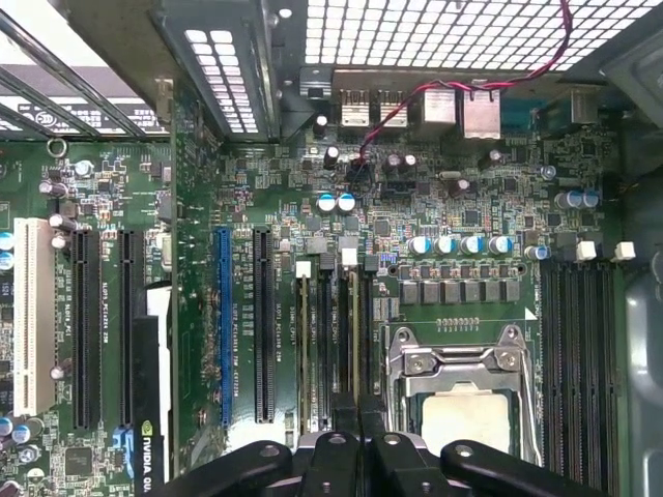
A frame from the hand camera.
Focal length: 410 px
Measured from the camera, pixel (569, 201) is 20.3 cm away.
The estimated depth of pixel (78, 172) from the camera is 19.0 cm.
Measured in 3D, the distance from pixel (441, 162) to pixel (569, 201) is 6.6 cm.
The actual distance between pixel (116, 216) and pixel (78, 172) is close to 2.7 cm.
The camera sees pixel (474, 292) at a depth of 19.9 cm.
